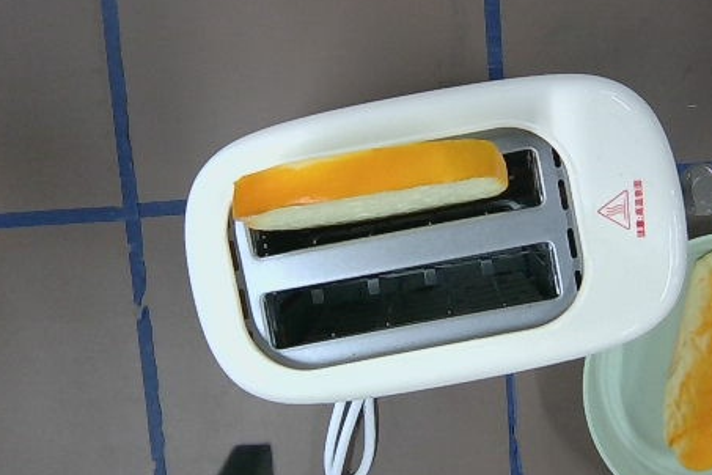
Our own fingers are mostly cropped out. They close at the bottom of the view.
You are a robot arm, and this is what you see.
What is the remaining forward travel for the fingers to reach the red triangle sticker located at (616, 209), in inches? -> Still 6.4 inches.
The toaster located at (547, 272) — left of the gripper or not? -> No
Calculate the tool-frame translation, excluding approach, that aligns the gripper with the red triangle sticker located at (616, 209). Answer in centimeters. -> It's 6.6 centimeters to the right and 3.5 centimeters up in the gripper's frame.
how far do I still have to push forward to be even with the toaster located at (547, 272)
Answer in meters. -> About 0.173 meters along the axis.
